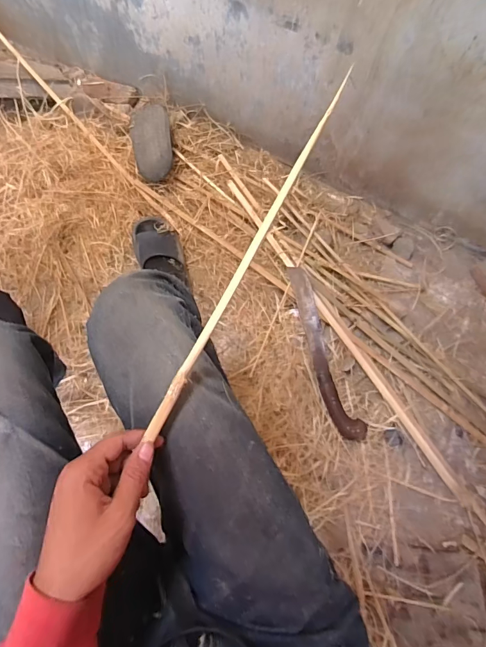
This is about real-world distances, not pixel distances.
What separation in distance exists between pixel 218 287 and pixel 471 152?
2.218 ft

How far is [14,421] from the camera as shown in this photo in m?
0.357

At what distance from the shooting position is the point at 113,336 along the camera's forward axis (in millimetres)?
383

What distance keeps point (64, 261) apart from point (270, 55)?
2.451ft

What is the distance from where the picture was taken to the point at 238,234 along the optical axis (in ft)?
3.218

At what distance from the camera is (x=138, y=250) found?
913mm

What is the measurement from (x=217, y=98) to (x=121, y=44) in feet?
1.142

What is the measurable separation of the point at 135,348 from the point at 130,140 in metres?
0.885

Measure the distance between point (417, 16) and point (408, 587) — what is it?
42.67 inches

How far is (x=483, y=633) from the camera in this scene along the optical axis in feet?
2.629

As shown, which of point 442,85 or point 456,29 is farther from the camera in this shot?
point 442,85

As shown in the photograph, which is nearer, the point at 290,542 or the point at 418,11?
the point at 290,542

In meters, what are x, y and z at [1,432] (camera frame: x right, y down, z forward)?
(-0.224, 0.096, 0.351)

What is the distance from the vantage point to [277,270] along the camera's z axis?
0.958m

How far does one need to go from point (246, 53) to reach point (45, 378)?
3.024 ft

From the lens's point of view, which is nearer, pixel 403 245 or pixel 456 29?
pixel 456 29

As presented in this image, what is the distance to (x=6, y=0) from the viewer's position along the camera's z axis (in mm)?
1057

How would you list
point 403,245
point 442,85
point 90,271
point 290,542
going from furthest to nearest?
point 403,245, point 90,271, point 442,85, point 290,542

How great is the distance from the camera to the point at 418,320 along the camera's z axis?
100.5 centimetres

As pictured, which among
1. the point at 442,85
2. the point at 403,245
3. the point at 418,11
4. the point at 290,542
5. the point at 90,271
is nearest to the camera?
the point at 290,542

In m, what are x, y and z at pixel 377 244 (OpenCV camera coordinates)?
(0.375, -0.236, 1.060)

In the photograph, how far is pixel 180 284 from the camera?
49.0 cm

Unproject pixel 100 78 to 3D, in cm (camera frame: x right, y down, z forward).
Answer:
(-49.8, -85.6, 113.8)
